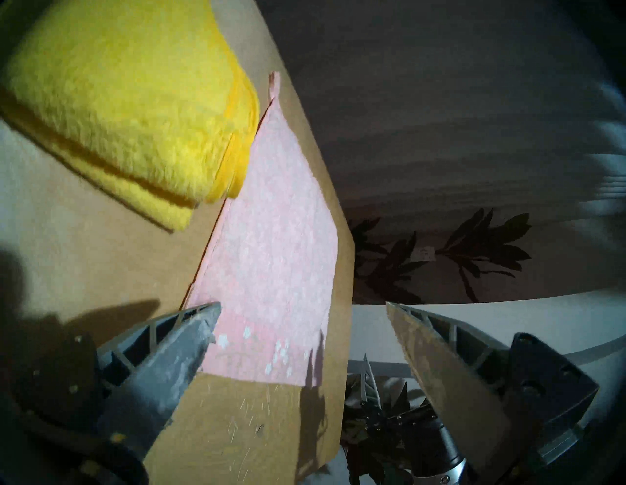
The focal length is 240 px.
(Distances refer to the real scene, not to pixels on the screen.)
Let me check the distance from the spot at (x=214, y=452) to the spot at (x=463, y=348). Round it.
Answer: 23 cm.
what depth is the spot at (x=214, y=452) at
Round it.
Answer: 17 cm.
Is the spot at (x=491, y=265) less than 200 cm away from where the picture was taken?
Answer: Yes.
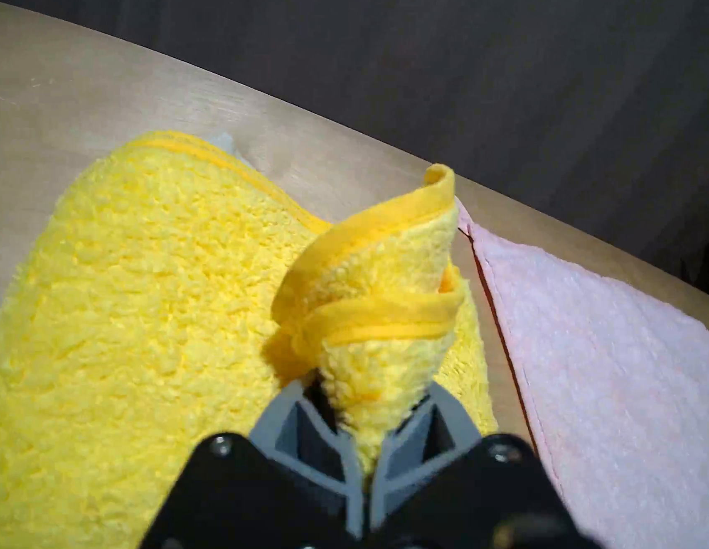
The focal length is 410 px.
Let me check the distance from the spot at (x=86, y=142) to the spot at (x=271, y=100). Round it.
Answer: 17 cm.
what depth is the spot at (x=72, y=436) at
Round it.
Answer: 10 cm.
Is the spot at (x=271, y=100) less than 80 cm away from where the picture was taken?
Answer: Yes.
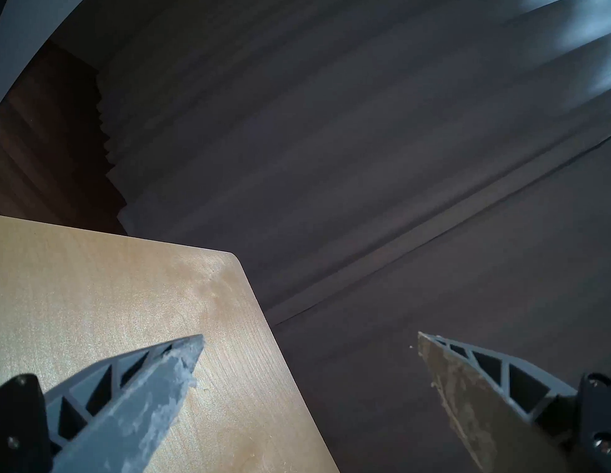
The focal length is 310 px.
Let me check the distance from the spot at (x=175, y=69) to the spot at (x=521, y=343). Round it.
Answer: 175 cm.
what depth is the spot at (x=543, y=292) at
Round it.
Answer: 80 cm.
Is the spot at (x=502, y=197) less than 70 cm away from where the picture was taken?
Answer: No.
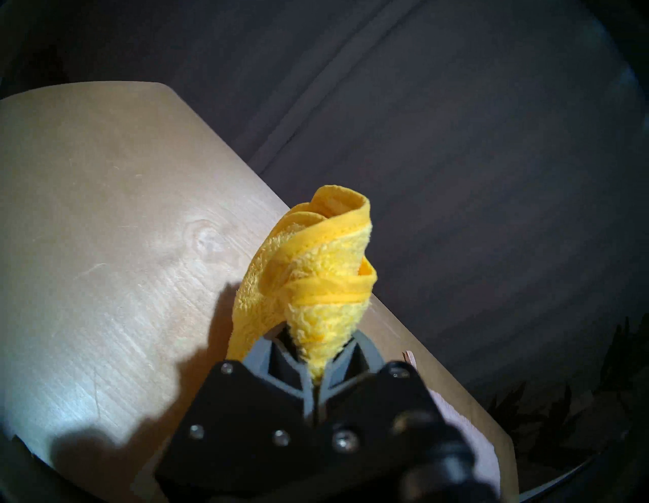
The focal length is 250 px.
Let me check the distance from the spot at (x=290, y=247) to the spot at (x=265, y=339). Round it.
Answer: 4 cm.
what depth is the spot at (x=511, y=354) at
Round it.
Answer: 103 cm.
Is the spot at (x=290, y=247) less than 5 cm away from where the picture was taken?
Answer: No.
